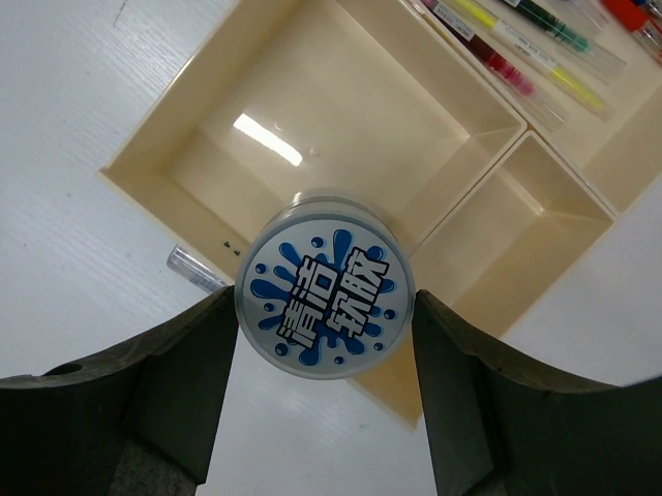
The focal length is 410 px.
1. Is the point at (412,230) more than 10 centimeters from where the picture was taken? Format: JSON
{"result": true}
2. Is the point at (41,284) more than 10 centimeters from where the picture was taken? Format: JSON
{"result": true}
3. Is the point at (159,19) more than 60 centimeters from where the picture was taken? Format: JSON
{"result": false}
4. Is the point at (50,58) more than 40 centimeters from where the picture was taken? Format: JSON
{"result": false}
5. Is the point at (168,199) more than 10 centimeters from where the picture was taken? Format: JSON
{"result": true}
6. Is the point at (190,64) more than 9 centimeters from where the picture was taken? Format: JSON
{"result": true}
